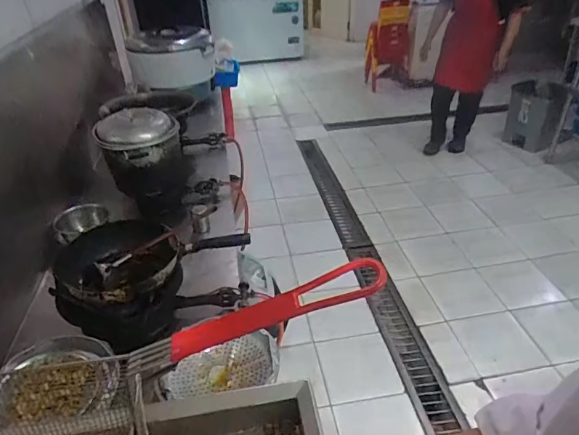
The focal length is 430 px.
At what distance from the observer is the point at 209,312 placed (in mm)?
1137

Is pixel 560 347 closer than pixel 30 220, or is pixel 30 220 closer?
pixel 30 220

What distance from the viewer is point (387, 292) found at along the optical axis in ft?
6.725

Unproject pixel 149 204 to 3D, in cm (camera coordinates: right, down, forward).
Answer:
(-50.0, -4.8, 154.9)

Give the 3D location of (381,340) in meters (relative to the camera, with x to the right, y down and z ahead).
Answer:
(0.389, 0.520, 1.830)

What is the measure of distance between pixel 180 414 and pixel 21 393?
393mm

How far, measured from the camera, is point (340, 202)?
278.9 cm

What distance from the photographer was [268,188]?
2847 mm

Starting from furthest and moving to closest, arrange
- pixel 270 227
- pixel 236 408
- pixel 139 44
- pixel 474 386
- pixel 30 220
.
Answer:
pixel 270 227 → pixel 139 44 → pixel 474 386 → pixel 30 220 → pixel 236 408

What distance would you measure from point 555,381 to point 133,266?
5.213 ft

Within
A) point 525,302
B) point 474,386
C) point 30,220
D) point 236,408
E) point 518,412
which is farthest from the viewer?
point 525,302

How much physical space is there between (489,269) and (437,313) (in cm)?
46.4

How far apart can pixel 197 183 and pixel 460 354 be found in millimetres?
1284

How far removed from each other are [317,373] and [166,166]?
96.3 cm

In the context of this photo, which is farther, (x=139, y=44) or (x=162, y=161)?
(x=139, y=44)

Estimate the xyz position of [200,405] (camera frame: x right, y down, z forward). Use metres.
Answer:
(-0.141, 0.297, 0.687)

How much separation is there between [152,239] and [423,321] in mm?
1312

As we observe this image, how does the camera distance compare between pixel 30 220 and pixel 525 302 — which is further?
pixel 525 302

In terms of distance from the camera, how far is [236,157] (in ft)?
7.290

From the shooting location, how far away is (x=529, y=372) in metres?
1.700

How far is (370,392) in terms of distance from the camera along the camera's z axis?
165.8 centimetres

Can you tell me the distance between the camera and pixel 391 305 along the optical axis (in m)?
2.022

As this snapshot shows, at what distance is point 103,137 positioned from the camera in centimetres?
137.3
